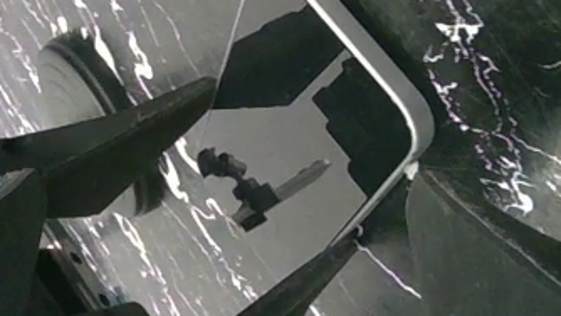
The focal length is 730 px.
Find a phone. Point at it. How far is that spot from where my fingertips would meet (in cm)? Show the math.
Where the fingertips would meet: at (225, 187), depth ~ 14.9 cm
Phone: at (313, 136), depth ~ 23.6 cm
Ahead = object depth - fingertip depth = 23.6 - 14.9 = 8.7 cm
Right of the fingertips ~ 2.8 cm
Down from the fingertips ~ -0.5 cm
Straight-line distance = sqrt(ahead**2 + right**2 + down**2) = sqrt(8.7**2 + 2.8**2 + (-0.5)**2) = 9.2 cm
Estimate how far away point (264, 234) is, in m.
0.305
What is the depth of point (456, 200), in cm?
12.1
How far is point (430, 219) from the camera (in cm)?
13.3
